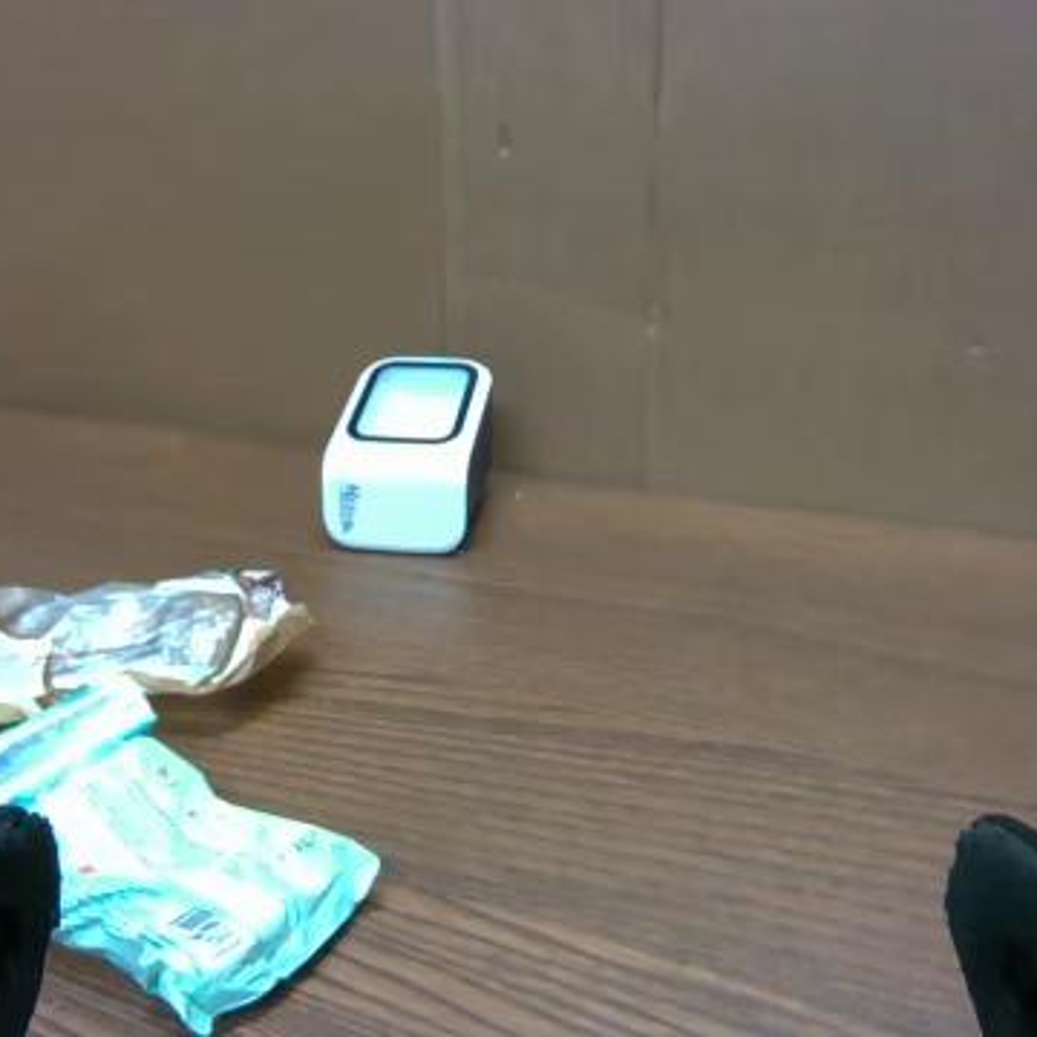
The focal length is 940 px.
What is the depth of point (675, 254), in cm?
58.0
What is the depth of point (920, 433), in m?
0.567
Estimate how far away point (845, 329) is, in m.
0.560
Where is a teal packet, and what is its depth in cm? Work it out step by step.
Pixel: (211, 888)
Opposite edges: (78, 946), (197, 769)
Apparent size = √((197 - 78)² + (946 - 769)²) = 213 px
Real size ≈ 7.0 cm
Depth = focal length · real size / apparent size = 940 · 7.0 / 213 = 30.9 cm
